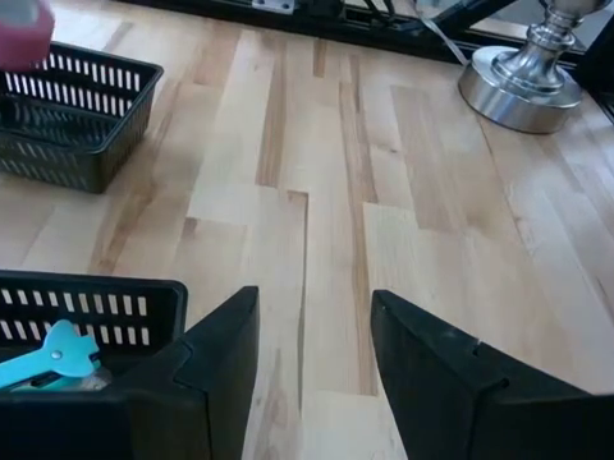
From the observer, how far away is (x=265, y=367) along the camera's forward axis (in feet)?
0.76

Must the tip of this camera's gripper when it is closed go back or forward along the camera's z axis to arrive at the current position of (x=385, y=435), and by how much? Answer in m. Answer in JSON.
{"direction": "forward", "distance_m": 0.111}

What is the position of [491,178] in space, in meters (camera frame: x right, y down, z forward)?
(0.169, -0.048, 0.392)

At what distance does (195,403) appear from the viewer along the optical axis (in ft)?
0.18

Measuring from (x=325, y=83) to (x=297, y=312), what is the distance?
0.28m

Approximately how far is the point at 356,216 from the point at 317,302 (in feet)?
0.28

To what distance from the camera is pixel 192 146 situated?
1.112ft

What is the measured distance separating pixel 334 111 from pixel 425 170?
10.7 centimetres

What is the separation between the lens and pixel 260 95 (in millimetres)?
408

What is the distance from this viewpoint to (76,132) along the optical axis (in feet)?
1.05

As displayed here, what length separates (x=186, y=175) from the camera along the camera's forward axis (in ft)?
1.03

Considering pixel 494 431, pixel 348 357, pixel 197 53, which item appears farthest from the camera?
pixel 197 53

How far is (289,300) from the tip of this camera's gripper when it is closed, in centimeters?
15.5

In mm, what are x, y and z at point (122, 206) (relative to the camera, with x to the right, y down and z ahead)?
(-131, -17, 284)

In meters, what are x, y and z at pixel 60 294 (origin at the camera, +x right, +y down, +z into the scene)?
(-0.115, 0.030, 0.184)

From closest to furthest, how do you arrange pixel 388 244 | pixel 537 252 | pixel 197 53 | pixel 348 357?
pixel 348 357 → pixel 388 244 → pixel 537 252 → pixel 197 53

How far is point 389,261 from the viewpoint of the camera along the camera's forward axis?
0.989 ft

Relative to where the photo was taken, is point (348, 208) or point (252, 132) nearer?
point (348, 208)

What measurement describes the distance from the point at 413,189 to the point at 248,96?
0.18 m

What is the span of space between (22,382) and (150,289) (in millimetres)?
66

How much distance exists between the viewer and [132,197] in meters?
0.29

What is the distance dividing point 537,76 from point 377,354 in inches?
18.09

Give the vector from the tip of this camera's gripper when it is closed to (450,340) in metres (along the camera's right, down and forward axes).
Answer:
(0.023, 0.000, -0.033)

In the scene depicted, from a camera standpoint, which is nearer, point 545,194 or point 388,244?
point 388,244

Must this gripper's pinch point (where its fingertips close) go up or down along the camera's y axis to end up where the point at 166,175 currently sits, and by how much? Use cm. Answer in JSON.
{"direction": "up", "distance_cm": 6.2}

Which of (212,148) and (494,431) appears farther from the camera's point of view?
(212,148)

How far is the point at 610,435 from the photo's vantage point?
1.57 inches
